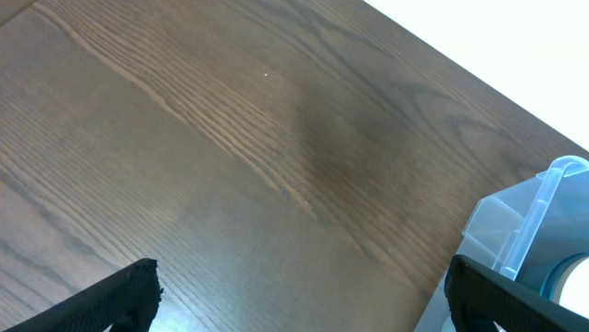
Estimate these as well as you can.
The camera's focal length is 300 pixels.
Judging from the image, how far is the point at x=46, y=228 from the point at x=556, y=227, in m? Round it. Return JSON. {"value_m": 0.63}
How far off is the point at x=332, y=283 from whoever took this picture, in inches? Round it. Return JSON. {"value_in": 15}
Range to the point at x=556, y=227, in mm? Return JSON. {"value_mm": 378}
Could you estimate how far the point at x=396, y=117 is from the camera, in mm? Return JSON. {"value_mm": 459}
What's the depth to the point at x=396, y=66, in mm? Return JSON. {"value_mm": 484}
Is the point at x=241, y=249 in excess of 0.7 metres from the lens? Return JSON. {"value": false}
